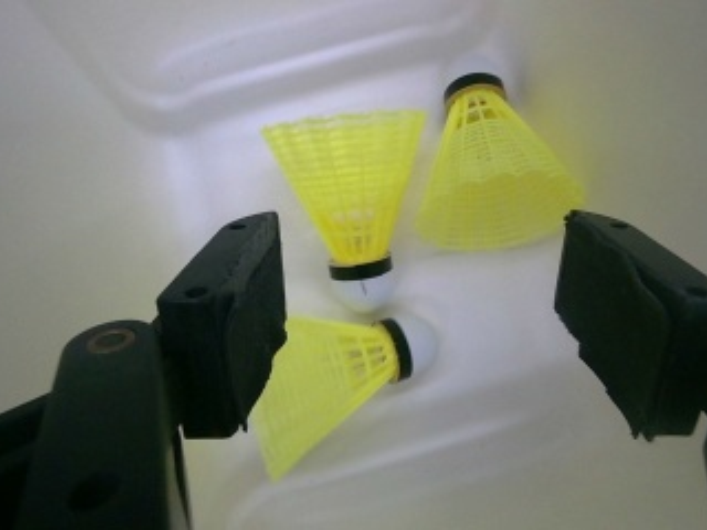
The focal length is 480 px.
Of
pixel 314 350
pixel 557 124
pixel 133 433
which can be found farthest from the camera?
pixel 557 124

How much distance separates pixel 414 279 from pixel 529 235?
54mm

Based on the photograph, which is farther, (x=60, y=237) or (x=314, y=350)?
(x=60, y=237)

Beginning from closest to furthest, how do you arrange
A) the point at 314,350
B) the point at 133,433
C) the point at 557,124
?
the point at 133,433
the point at 314,350
the point at 557,124

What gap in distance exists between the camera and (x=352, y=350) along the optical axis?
0.20 metres

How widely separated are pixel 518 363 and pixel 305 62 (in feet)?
0.56

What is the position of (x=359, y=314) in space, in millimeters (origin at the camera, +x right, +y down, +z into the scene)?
(3, 22, 216)

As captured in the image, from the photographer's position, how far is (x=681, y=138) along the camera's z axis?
0.705 feet

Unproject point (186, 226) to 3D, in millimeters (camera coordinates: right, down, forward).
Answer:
(-76, -18, 223)

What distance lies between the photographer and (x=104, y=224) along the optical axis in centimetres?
22.5

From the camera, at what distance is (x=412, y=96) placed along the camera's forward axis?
0.22 m

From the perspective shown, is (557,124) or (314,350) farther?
(557,124)

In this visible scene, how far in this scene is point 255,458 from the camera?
0.22 meters

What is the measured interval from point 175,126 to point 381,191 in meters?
0.11

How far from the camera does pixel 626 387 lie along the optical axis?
0.274 ft

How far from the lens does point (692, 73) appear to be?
217 millimetres

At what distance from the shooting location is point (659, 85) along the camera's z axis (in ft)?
0.71

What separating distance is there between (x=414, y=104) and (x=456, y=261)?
0.08 m

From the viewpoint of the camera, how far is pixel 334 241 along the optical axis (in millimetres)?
193

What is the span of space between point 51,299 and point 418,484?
0.603 feet

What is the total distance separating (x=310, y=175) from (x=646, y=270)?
134 millimetres

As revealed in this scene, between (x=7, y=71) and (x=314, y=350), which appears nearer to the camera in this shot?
(x=314, y=350)

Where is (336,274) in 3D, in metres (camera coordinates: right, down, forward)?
(-0.006, 0.004, 0.197)
